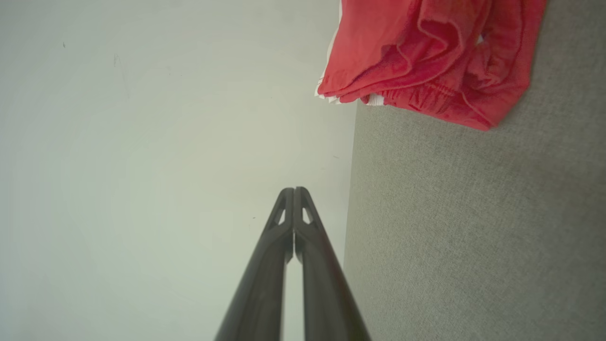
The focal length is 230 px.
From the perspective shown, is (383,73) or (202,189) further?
(202,189)

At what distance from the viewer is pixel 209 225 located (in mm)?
687

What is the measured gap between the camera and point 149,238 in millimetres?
696

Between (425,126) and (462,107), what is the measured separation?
0.228 feet

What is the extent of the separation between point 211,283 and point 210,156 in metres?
0.437

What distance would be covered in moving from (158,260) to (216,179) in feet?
1.150

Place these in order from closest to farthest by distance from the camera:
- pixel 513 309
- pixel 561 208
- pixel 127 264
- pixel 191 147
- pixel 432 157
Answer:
pixel 561 208, pixel 513 309, pixel 432 157, pixel 191 147, pixel 127 264

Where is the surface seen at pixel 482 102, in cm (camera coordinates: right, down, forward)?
(10.6, -5.2, 13.4)

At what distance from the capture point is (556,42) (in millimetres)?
109

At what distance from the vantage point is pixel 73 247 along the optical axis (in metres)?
0.660

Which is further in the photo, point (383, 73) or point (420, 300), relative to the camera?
point (420, 300)

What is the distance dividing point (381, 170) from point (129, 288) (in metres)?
0.903

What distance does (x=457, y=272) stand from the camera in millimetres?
179

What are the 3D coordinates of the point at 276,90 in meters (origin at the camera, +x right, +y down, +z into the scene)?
(-0.063, -0.234, 0.549)

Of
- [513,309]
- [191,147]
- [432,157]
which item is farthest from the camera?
[191,147]

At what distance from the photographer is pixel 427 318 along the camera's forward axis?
213 millimetres

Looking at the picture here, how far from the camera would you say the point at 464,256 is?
0.565ft

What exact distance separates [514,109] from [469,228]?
0.084 metres

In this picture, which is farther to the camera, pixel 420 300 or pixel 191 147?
pixel 191 147

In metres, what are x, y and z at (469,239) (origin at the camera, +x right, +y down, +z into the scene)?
(0.122, 0.037, 0.168)

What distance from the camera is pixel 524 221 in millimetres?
129

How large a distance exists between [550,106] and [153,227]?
2.687ft

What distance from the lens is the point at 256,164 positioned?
618mm
